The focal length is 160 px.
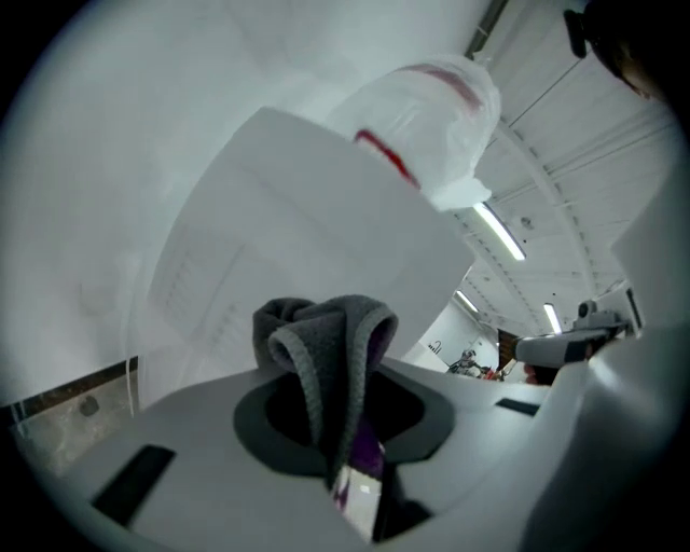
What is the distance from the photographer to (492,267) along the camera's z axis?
268.5 cm

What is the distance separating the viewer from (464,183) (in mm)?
195

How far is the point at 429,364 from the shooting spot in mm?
2620

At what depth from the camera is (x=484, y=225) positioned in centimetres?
225.8

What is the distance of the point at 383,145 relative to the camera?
0.165 metres

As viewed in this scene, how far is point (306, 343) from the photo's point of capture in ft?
0.208
